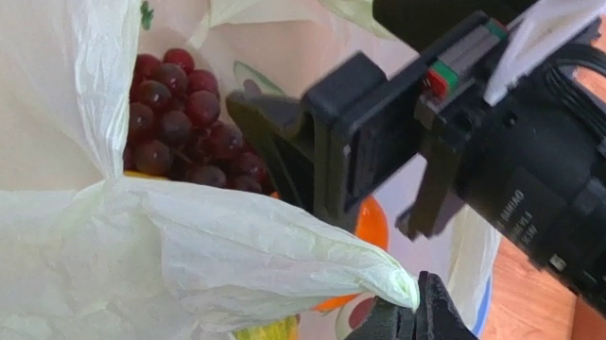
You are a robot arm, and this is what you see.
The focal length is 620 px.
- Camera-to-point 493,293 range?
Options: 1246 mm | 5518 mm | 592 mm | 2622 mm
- 592 mm
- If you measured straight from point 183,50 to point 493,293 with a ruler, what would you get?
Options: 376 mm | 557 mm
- 376 mm
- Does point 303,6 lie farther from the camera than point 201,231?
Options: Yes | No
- Yes
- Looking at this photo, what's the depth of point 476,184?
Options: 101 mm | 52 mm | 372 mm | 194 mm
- 194 mm
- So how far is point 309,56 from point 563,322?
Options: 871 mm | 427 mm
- 427 mm
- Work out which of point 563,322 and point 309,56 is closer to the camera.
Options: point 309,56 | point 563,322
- point 309,56
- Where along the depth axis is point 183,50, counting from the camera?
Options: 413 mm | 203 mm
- 413 mm
